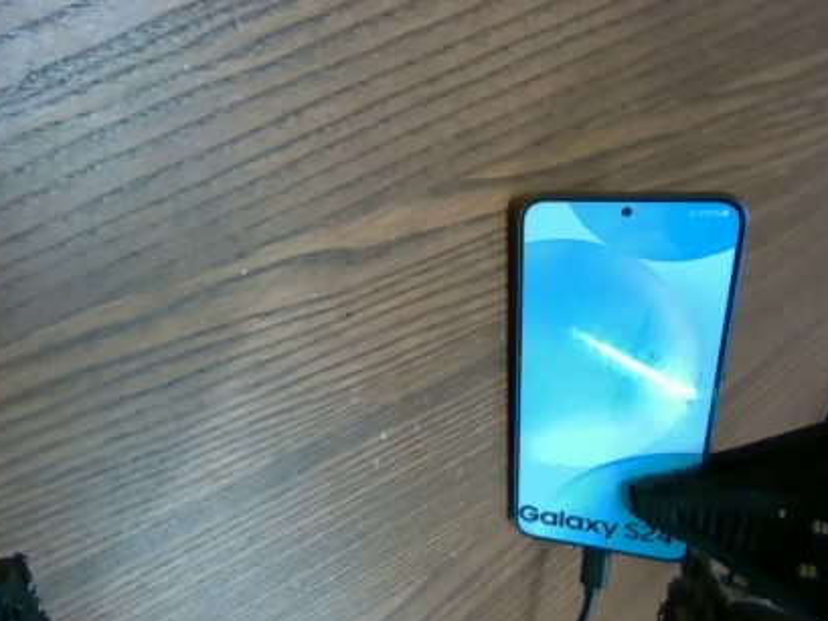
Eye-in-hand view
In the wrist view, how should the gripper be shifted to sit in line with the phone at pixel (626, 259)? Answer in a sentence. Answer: Shift 0.095 meters to the right and 0.002 meters up.
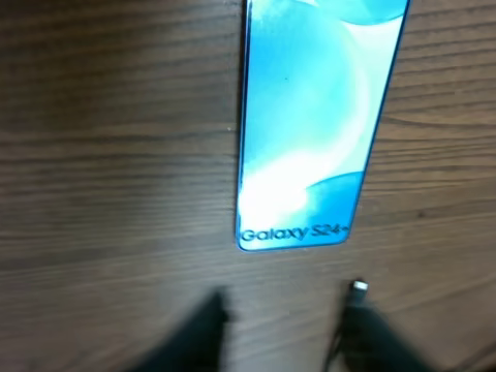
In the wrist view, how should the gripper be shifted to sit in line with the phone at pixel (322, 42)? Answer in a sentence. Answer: Shift 0.016 meters to the right and 0.064 meters up.
